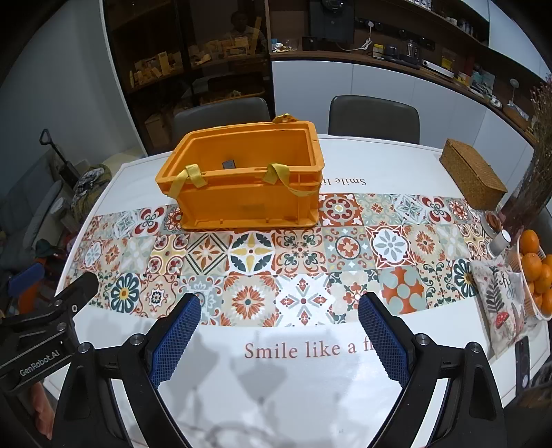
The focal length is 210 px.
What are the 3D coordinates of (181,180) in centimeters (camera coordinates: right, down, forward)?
(-16.1, -9.4, 31.6)

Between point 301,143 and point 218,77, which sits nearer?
point 301,143

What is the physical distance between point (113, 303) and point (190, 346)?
8.49 inches

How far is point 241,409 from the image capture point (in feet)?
0.77

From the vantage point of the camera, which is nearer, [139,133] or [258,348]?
[258,348]

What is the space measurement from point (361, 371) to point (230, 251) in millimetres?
314

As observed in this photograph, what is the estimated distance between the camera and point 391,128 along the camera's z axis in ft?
2.07

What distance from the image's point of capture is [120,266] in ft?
1.28

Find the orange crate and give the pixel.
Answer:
(241, 203)

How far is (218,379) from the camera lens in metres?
0.26

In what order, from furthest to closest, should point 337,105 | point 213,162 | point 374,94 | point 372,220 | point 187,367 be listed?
point 374,94
point 337,105
point 213,162
point 372,220
point 187,367

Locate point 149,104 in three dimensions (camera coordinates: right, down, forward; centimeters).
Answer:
(-84.4, -86.3, 98.7)

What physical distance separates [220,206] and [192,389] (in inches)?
12.91

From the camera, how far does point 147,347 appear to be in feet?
0.22

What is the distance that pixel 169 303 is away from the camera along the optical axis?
341 millimetres

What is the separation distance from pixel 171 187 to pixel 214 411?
1.221 feet

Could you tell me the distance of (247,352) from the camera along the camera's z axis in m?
0.29

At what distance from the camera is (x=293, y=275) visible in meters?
0.36
